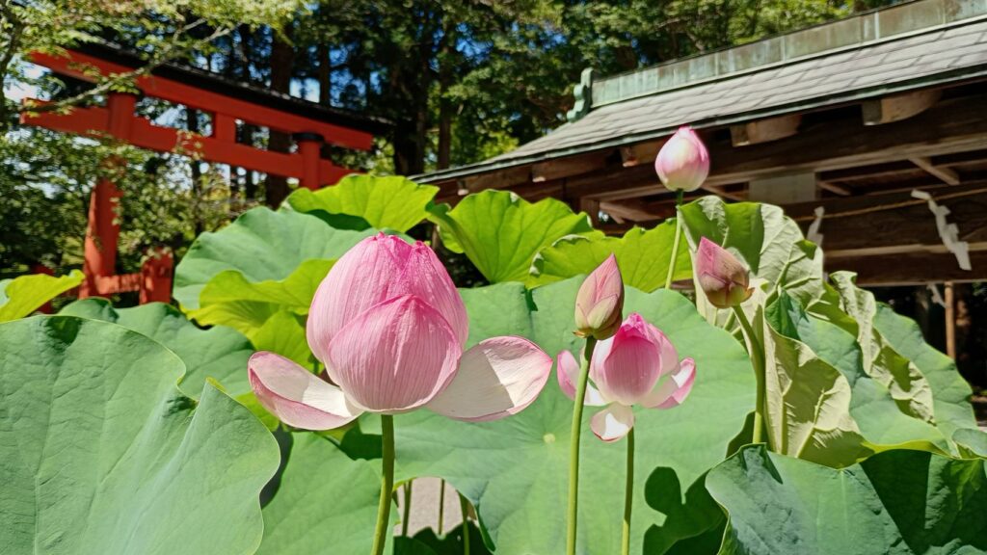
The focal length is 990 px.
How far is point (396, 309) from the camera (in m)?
0.85
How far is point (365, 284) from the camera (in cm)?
85.8
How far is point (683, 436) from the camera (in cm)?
104.0
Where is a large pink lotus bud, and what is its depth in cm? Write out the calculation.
Position in the image: (397, 347)
Edge pixels: (254, 356), (550, 358)
Apparent size = sqrt((550 - 254)^2 + (358 - 356)^2) = 296 px
True size ≈ 25.6 cm
Distance = focal length * true size / apparent size = 990 * 25.6 / 296 = 85.6 cm
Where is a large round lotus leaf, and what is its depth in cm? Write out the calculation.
Position in the image: (540, 432)
Edge pixels: (401, 476), (753, 387)
Apparent size = sqrt((753 - 401)^2 + (476 - 387)^2) = 363 px
True size ≈ 38.0 cm
Distance = focal length * true size / apparent size = 990 * 38.0 / 363 = 103.6 cm
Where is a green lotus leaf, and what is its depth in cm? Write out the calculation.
Position in the image: (259, 249)
Edge pixels: (174, 273), (372, 231)
Apparent size = sqrt((372 - 174)^2 + (273 - 231)^2) = 202 px
True size ≈ 28.6 cm
Distance = focal length * true size / apparent size = 990 * 28.6 / 202 = 140.2 cm
